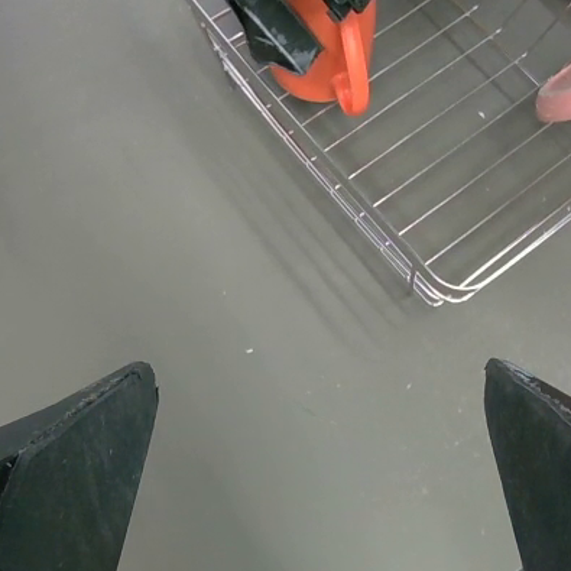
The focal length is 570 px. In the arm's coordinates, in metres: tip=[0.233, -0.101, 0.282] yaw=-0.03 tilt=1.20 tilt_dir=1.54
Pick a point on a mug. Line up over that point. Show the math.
Mug: pixel (337, 77)
Where the gripper would land: (324, 449)
Offset right in the picture: about 0.012 m
Offset up in the picture: about 0.260 m
Picture right, in the arm's axes = (cos(yaw), sin(yaw)) = (cos(-0.03), sin(-0.03)) = (1.000, -0.030)
Picture up, in the arm's axes = (-sin(yaw), cos(yaw)) = (0.030, 1.000)
Move = offset right * picture right + offset up * picture up = 0.012 * (1.000, -0.030) + 0.260 * (0.030, 1.000) = (0.020, 0.260) m
Goal = tip + move = (0.233, -0.101) + (0.020, 0.260) = (0.253, 0.159) m
Length of the move = sqrt(0.020^2 + 0.260^2) = 0.261 m
Already lined up (within 0.02 m)? 0.261 >= 0.02, so no
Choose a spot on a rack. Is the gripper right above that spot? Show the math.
Rack: pixel (448, 174)
Where the gripper would land: (324, 449)
Offset right in the picture: about 0.104 m
Offset up in the picture: about 0.217 m
Picture right, in the arm's axes = (cos(yaw), sin(yaw)) = (cos(-0.03), sin(-0.03)) = (1.000, -0.030)
Picture up, in the arm's axes = (-sin(yaw), cos(yaw)) = (0.030, 1.000)
Move = offset right * picture right + offset up * picture up = 0.104 * (1.000, -0.030) + 0.217 * (0.030, 1.000) = (0.111, 0.214) m
Goal = tip + move = (0.233, -0.101) + (0.111, 0.214) = (0.344, 0.113) m
Length of the move = sqrt(0.111^2 + 0.214^2) = 0.241 m
Lined up (within 0.02 m)? 0.241 >= 0.02, so no
